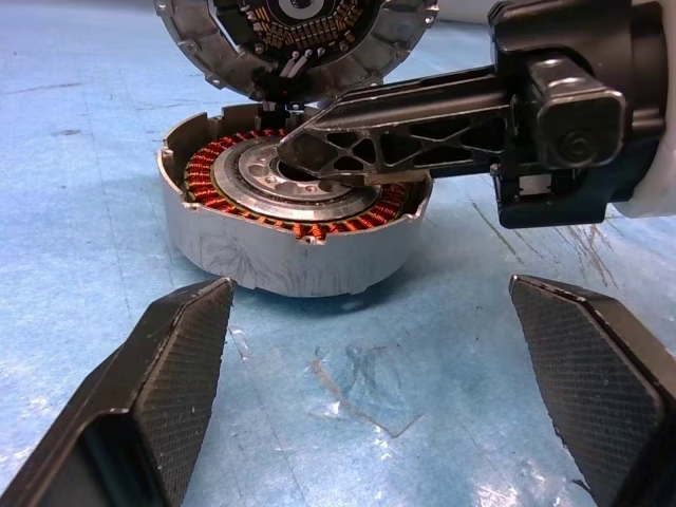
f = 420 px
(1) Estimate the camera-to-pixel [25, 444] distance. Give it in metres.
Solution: Its depth is about 0.091 m.
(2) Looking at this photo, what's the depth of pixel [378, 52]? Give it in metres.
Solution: Maybe 0.154 m.
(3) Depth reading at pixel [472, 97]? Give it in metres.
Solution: I'd say 0.112 m.
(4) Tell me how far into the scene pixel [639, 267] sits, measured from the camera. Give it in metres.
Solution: Looks like 0.190 m.
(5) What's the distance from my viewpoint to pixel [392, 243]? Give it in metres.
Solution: 0.129 m.
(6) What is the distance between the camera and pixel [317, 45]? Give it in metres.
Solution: Estimated at 0.154 m.
